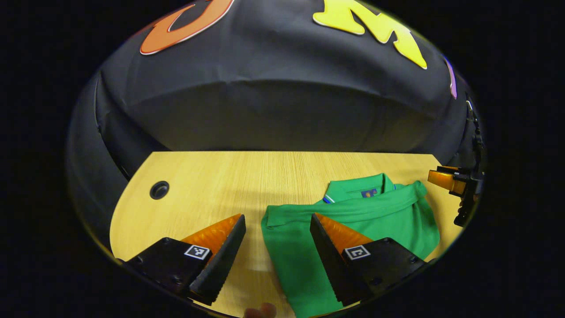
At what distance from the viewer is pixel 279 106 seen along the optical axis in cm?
23.1

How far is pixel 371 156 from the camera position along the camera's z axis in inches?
12.66

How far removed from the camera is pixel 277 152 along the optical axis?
0.314m

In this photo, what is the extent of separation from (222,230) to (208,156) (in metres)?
0.236

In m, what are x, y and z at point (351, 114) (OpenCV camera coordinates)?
(0.143, -0.108, 0.245)

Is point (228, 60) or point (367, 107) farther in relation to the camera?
point (367, 107)

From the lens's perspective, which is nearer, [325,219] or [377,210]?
[325,219]

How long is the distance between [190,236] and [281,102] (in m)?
0.245

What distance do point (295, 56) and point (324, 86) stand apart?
0.252 feet

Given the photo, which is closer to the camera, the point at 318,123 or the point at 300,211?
the point at 300,211

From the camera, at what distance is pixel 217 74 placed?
175mm

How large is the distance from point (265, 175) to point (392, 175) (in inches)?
11.78

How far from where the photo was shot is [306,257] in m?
0.138

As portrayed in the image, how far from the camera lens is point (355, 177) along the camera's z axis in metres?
0.263

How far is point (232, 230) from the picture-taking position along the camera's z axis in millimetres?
106

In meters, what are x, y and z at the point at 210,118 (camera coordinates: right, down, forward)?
(-0.137, -0.095, 0.237)

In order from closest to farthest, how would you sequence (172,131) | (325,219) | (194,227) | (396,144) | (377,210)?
1. (325,219)
2. (194,227)
3. (377,210)
4. (172,131)
5. (396,144)

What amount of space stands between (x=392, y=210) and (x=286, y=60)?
34.0 centimetres

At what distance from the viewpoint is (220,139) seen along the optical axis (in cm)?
28.1

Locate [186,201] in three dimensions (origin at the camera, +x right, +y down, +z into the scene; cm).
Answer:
(-16.2, 7.7, 19.4)

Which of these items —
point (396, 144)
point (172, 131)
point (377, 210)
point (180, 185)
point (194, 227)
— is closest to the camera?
point (194, 227)

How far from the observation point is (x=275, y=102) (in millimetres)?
224

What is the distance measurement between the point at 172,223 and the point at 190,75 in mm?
283
